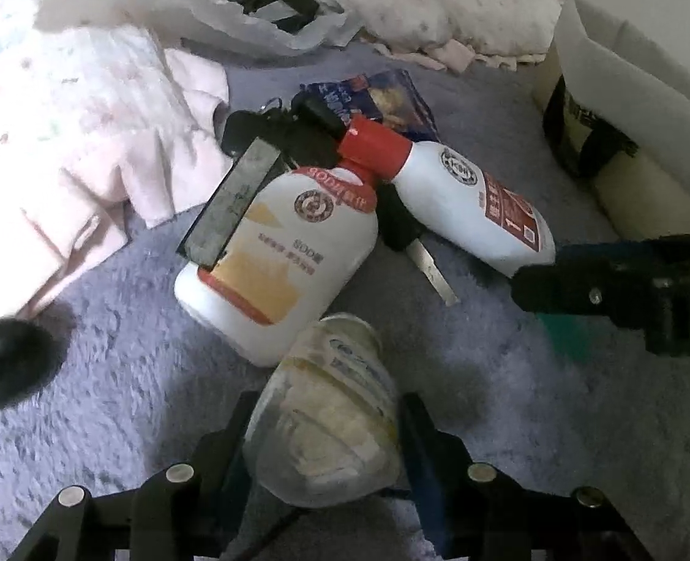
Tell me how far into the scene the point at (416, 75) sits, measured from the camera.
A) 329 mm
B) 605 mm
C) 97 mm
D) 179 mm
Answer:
A
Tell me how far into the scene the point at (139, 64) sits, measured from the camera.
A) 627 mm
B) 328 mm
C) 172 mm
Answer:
C
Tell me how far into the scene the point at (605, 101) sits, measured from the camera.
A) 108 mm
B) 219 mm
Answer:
B
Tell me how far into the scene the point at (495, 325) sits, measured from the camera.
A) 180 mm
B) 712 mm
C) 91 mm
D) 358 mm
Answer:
A
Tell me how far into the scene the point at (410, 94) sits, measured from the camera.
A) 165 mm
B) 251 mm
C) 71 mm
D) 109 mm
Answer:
B
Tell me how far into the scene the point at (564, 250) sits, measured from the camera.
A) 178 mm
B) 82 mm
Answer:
A
